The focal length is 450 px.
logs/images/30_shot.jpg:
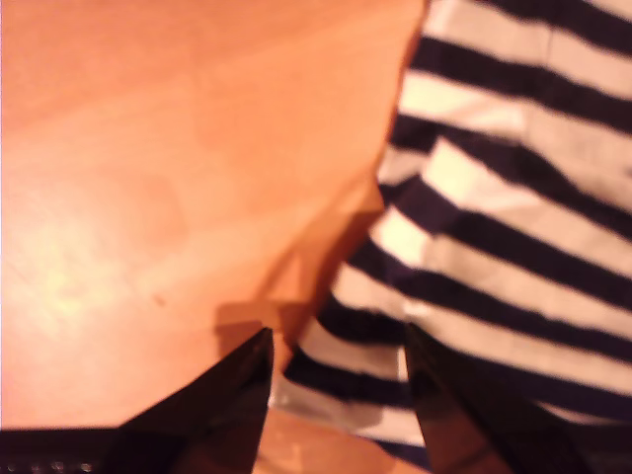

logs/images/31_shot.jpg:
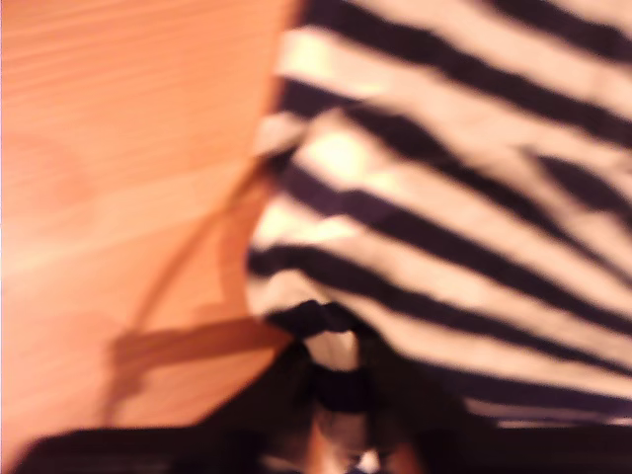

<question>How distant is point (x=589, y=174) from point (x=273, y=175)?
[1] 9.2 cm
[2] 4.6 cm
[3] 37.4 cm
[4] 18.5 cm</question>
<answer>1</answer>
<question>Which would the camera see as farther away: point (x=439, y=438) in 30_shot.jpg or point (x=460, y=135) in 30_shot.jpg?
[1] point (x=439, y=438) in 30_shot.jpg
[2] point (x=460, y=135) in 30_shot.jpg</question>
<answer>2</answer>
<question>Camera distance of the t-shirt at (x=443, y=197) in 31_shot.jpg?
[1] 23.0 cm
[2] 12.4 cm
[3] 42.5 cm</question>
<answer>2</answer>
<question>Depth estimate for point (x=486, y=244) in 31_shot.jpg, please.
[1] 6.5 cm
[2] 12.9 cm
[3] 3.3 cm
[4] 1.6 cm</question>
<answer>2</answer>
